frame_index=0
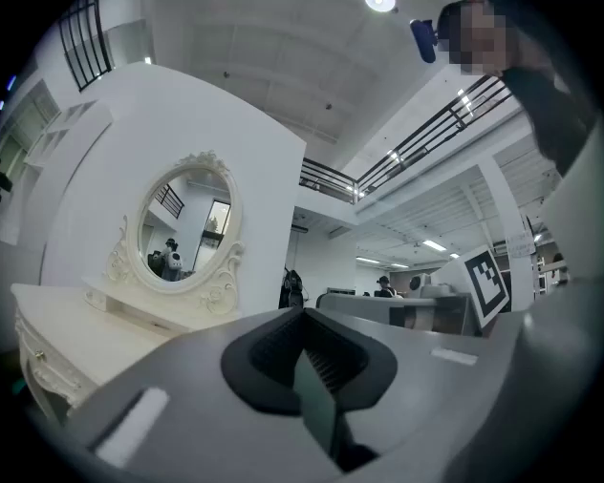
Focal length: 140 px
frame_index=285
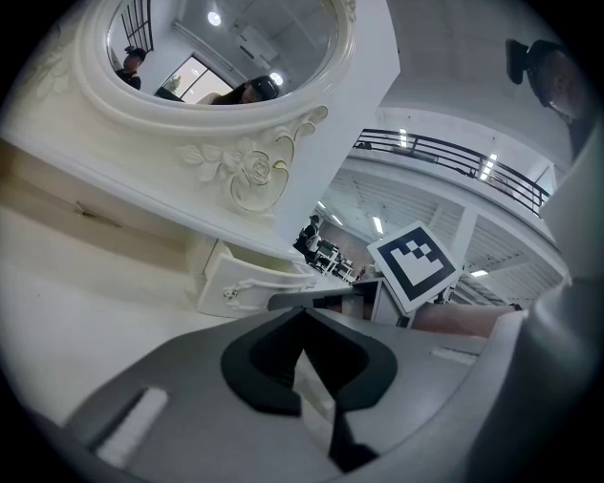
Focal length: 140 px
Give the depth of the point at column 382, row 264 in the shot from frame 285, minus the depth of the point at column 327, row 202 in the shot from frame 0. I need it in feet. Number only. -9.0
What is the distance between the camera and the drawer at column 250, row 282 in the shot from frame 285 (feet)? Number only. 0.5
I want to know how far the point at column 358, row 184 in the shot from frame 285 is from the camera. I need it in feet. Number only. 11.1
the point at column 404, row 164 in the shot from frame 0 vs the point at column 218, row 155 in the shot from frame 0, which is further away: point at column 404, row 164 in the shot from frame 0
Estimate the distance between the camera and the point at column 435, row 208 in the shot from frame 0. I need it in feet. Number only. 7.3
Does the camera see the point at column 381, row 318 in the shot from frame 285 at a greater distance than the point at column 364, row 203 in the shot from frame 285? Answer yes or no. No
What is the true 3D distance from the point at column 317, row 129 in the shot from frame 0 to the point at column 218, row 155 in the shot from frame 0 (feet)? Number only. 14.9
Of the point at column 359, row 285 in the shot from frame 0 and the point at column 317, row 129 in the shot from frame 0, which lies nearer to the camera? point at column 317, row 129 in the shot from frame 0
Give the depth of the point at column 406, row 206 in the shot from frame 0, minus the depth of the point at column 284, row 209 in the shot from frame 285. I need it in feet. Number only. 5.8
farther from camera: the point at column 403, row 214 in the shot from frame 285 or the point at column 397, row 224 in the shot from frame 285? point at column 397, row 224 in the shot from frame 285
